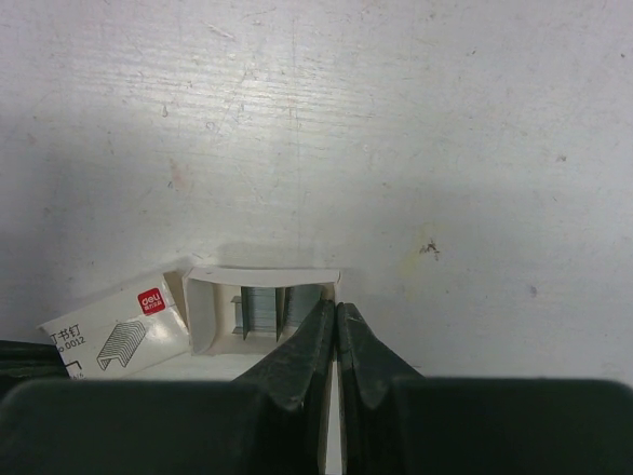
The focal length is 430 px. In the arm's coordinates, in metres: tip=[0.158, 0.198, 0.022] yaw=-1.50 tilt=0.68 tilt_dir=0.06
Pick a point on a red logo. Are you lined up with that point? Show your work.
Red logo: pixel (152, 302)
Spot straight below the gripper: (335, 301)
Gap right in the image: about -0.067 m
Gap up in the image: about 0.001 m
Image right, in the arm's axes = (cos(yaw), sin(yaw)) = (cos(-1.50), sin(-1.50)) = (0.071, -0.997)
Image up, in the arm's axes = (-sin(yaw), cos(yaw)) = (0.997, 0.071)
Move = gap right * image right + gap up * image up = -0.067 * (0.071, -0.997) + 0.001 * (0.997, 0.071) = (-0.004, 0.067) m
Target = tip + move = (0.158, 0.198) + (-0.004, 0.067) = (0.154, 0.265) m
Distance to move = sqrt((-0.004)^2 + 0.067^2) = 0.067 m
Lined up (within 0.02 m)? 0.067 >= 0.02, so no
